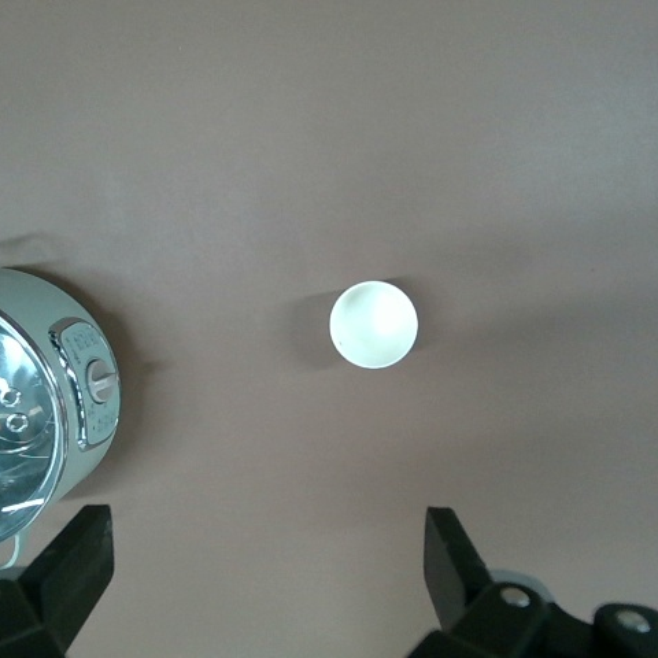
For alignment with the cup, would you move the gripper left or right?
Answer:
From what I can see, right.
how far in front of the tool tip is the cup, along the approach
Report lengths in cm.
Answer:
That'd be 30.8 cm.
